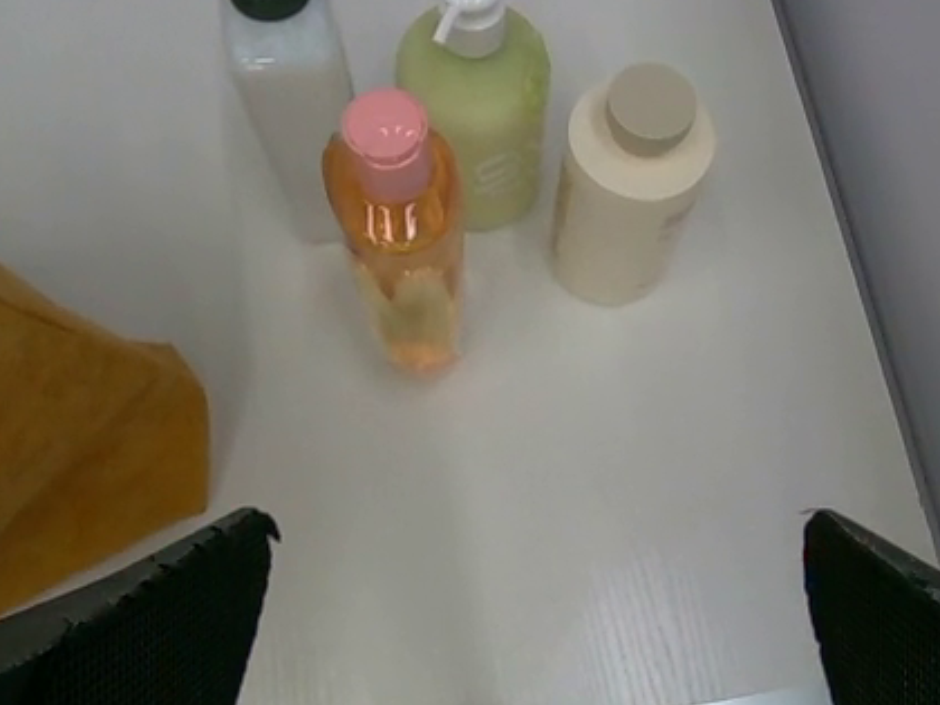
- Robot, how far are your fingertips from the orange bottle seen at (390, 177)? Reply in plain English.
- approx 20.4 cm
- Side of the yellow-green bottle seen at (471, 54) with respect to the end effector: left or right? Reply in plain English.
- Left, I think.
